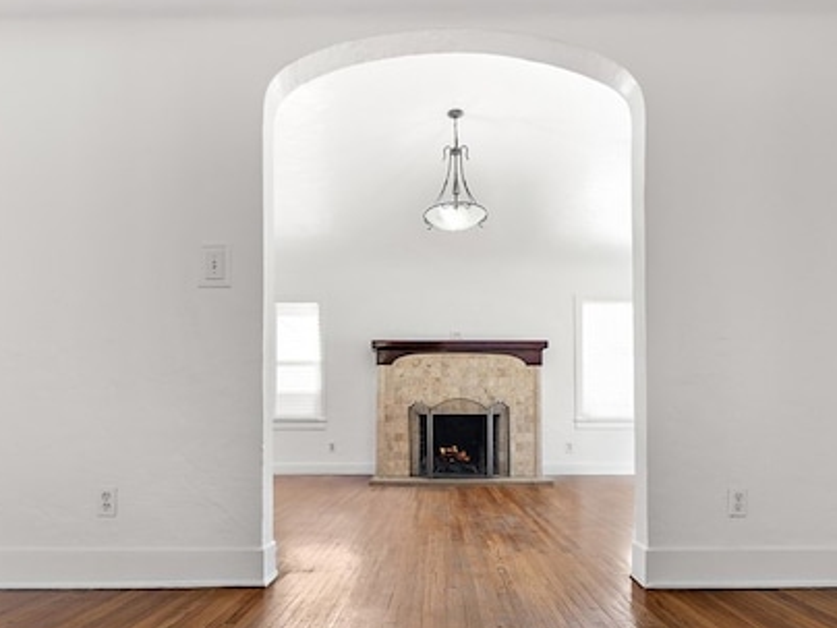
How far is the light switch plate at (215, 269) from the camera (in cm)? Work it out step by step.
Edges: (215, 244), (215, 288)
Physical size ≈ 16.9 cm
Size in pixels = 288 - 244 = 44 px
Focal length ≈ 670 px
Depth = focal length · physical size / size in pixels = 670 · 16.9 / 44 = 257.3 cm
